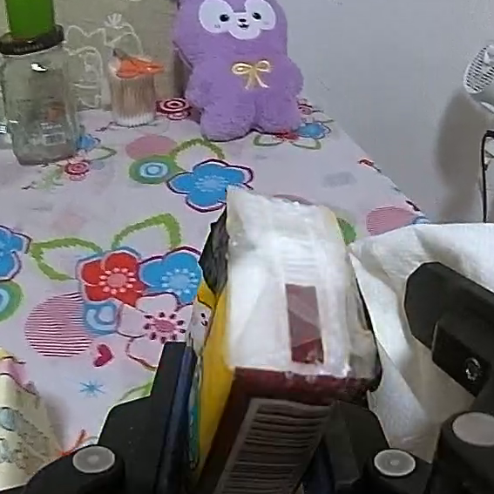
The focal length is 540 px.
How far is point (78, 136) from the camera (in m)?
0.581
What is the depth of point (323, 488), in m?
0.075
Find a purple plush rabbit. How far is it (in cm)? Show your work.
Pixel: (229, 26)
Endpoints: (188, 65), (285, 42)
Size in pixels = sqrt((285 - 188)^2 + (65 - 42)^2) = 100 px
Real size ≈ 11.6 cm
Depth = focal length * real size / size in pixels = 540 * 11.6 / 100 = 62.6 cm
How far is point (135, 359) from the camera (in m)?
0.341
